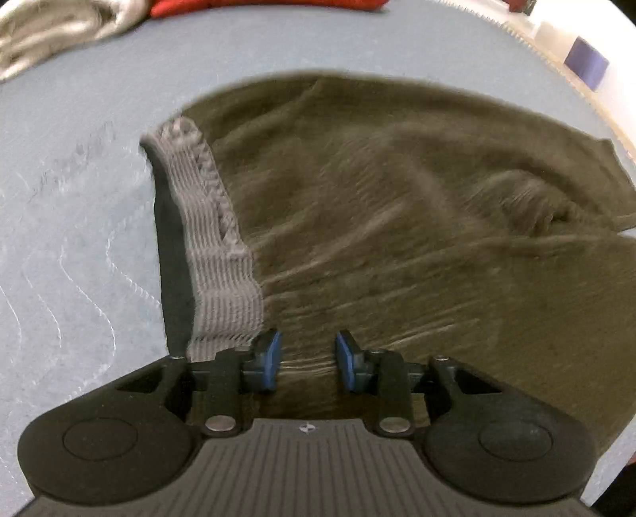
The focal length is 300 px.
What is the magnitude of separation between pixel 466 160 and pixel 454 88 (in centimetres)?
23.0

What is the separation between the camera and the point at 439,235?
20.3 cm

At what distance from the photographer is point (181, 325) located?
0.538ft

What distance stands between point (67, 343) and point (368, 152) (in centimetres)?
28.9

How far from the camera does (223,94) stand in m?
0.22

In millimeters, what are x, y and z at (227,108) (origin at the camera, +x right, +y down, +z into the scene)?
(-71, -133, 217)

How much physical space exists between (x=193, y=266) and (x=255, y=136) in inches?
4.73

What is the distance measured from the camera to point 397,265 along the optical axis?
19.5cm

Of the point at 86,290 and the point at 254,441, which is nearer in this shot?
the point at 254,441

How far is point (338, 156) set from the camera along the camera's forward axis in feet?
0.76

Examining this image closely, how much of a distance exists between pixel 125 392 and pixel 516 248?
0.27 meters

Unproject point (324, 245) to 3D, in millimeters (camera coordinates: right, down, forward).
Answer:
(9, -14, 197)

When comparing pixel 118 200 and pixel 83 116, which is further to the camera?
pixel 83 116

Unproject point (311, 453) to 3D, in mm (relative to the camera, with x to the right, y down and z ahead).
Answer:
(0, 38, 51)

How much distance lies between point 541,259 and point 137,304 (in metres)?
0.34

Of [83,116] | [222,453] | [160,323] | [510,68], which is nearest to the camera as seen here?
[222,453]

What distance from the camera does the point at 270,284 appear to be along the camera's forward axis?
0.599 ft

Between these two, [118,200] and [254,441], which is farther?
[118,200]

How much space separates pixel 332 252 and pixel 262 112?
142 mm

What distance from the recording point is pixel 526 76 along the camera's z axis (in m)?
0.51

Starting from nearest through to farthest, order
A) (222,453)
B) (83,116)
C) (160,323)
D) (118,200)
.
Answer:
(222,453)
(160,323)
(118,200)
(83,116)

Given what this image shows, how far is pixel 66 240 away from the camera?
0.649 feet

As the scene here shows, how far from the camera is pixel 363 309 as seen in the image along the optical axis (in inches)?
7.23
